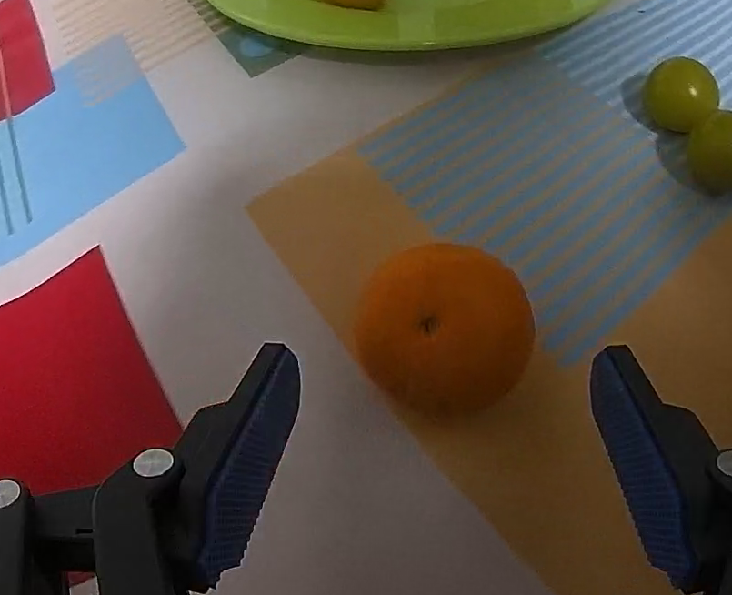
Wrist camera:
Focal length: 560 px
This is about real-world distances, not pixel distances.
Input: Between point (312,139) and point (272,409), what's the distance? Roughly is fine.
Output: Close to 4 in.
Input: Depth ordering question: point (559,254) in front of point (450,332) relative to the camera?
Output: No
Input: is point (272,409) nearer to camera compared to point (312,139)
Output: Yes
Input: Which is further off, point (315,368) or point (636,458)?
Output: point (315,368)
Input: Determine the distance from point (273,577) to point (636,458). Roughly is fine.
Output: Close to 4 in.
Input: Say the depth of point (273,577). Roughly is fine.
Output: Maybe 5 in.
